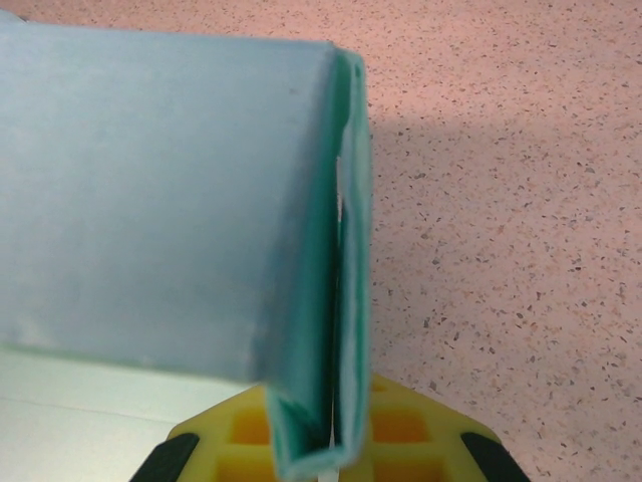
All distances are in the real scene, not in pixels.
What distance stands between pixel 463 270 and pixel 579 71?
0.182 m

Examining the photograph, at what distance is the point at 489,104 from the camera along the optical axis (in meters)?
0.273

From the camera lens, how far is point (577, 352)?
0.624ft

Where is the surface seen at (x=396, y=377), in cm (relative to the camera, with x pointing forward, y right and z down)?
(19.6, 3.7, 6.6)

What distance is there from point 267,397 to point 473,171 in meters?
0.217

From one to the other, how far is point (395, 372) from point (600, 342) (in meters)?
0.101

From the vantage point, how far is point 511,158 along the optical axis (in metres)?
0.250

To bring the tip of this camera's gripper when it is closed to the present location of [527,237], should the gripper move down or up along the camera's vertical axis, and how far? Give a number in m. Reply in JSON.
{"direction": "up", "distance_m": 0.039}

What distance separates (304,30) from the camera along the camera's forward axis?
0.341 metres

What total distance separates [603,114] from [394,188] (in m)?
0.148

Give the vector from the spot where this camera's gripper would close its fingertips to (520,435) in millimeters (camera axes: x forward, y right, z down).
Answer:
(84, 89, 52)

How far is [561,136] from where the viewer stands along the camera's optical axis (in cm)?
25.2

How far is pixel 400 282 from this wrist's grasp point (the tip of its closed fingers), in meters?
0.134

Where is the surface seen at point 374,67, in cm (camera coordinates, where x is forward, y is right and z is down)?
(30.6, 4.1, -13.8)

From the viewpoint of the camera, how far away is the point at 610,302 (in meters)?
0.199

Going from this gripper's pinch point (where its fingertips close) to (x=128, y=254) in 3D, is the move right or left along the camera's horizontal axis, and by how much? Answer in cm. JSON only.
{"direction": "left", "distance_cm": 4.2}

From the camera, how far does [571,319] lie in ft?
0.650

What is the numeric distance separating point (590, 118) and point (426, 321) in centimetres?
18.0

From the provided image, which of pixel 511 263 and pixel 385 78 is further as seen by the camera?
pixel 385 78

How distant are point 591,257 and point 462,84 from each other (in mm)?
150

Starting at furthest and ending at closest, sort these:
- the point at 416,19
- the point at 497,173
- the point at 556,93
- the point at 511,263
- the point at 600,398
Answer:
the point at 416,19
the point at 556,93
the point at 497,173
the point at 511,263
the point at 600,398

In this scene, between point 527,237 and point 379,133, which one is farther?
point 379,133

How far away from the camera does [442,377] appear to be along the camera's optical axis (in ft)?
0.635

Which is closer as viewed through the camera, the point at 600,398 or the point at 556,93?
the point at 600,398

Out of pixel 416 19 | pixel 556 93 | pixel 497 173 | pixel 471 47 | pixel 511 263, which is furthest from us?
pixel 416 19

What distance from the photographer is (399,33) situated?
322 millimetres

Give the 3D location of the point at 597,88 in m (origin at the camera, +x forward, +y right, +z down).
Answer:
(0.267, 0.189, -0.107)
